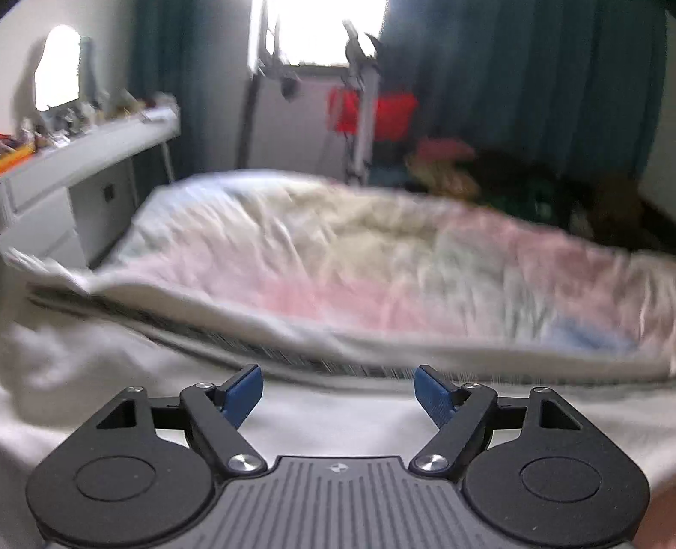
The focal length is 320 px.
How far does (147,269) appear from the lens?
37.4 cm

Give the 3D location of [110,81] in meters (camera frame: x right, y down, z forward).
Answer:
(-1.390, -1.203, 1.298)

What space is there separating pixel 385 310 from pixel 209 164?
1.804 meters

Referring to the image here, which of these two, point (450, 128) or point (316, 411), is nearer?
point (316, 411)

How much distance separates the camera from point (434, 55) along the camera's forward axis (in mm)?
1254

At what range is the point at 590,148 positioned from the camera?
4.136 feet

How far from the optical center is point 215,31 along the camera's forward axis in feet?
4.482

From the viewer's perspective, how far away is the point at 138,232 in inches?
18.70

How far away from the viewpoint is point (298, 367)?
0.929ft

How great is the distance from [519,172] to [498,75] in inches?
21.70

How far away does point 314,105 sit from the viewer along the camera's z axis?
1.545 m

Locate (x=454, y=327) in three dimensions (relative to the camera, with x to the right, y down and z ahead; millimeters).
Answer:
(149, 67, 384)

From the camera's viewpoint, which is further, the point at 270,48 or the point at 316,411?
the point at 270,48

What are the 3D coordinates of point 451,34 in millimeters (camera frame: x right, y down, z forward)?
(557, -1202, 1171)

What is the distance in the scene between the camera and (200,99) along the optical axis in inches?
61.44

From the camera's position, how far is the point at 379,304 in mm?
401

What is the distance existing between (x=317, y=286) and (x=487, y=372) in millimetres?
234

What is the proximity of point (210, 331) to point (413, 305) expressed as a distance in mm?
255

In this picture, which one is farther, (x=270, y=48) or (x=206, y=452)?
(x=270, y=48)

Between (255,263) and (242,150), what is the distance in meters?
0.758

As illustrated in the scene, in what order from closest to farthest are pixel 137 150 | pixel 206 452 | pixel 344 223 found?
pixel 206 452
pixel 344 223
pixel 137 150

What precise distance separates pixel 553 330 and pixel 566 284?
0.504ft

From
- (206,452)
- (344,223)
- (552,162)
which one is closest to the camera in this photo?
(206,452)
